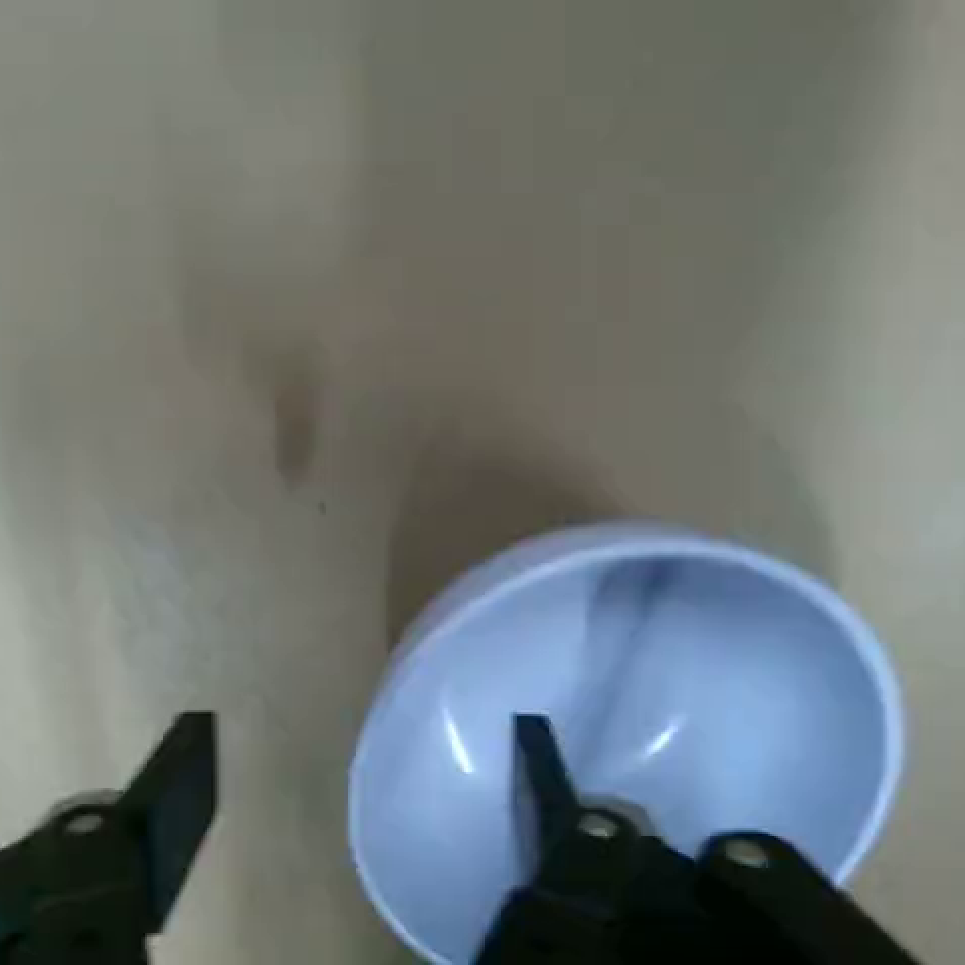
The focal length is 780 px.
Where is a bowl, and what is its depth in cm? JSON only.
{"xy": [714, 692], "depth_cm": 23.9}
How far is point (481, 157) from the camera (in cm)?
20.5
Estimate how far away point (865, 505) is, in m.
0.24
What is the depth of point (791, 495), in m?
0.24
